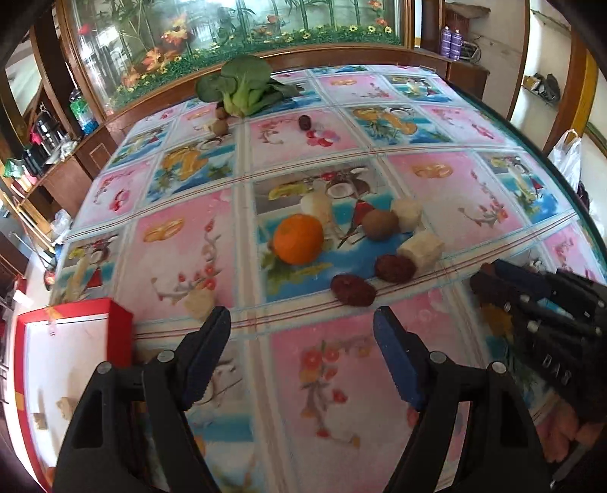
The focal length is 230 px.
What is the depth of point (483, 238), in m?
0.156
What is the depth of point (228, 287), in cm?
15.9
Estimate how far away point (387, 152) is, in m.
0.223
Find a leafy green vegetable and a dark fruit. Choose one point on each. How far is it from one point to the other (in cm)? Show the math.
Leafy green vegetable: at (245, 86), depth ~ 27.3 cm
Dark fruit: at (348, 288), depth ~ 13.7 cm
Difference across the image ~ 28.4 cm
Depth difference = 27.3 - 13.7 = 13.6 cm
Straight-line distance = sqrt(difference across the image**2 + depth difference**2) = sqrt(28.4**2 + 13.6**2) = 31.5 cm
